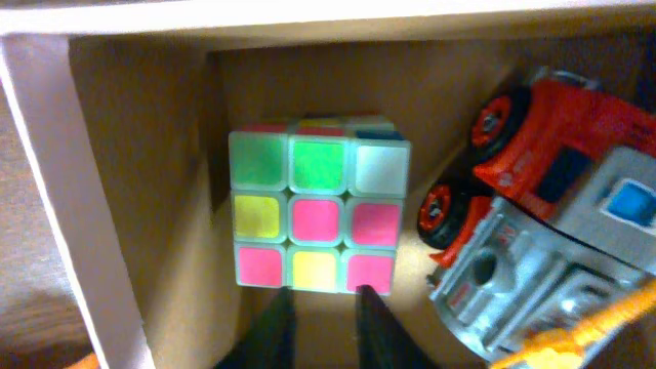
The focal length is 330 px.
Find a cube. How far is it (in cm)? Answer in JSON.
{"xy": [258, 206], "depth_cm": 10.9}
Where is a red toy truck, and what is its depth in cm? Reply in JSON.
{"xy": [547, 127], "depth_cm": 11.0}
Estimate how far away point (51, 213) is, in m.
0.065
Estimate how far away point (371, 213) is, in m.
0.108
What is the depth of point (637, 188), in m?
0.088
